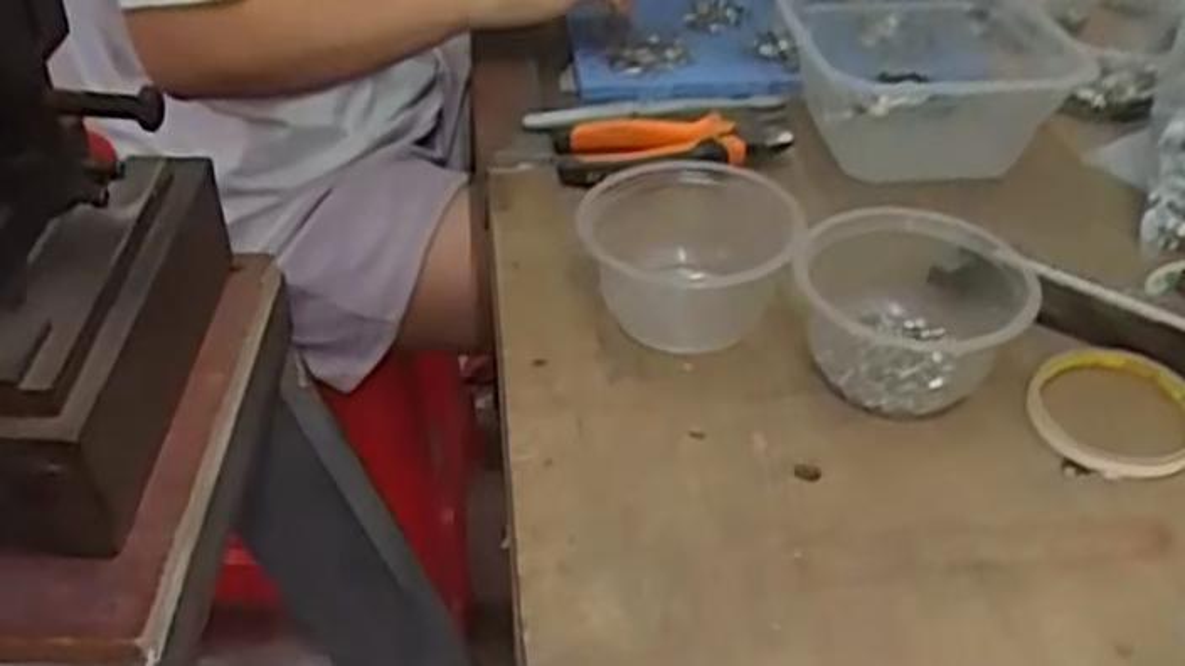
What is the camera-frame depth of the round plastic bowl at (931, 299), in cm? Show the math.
Edge pixels: (798, 292), (1042, 292)
True size across the view ≈ 12.5 cm
Size in the image = 1042 − 798 = 244 px
Focal length ≈ 1170 px
Distance from the camera = focal length × true size / size in the image = 1170 × 12.5 / 244 = 59.9 cm
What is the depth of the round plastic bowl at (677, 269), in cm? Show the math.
Edge pixels: (575, 225), (805, 225)
True size across the view ≈ 12.5 cm
Size in the image = 805 − 575 = 230 px
Distance from the camera = focal length × true size / size in the image = 1170 × 12.5 / 230 = 63.6 cm
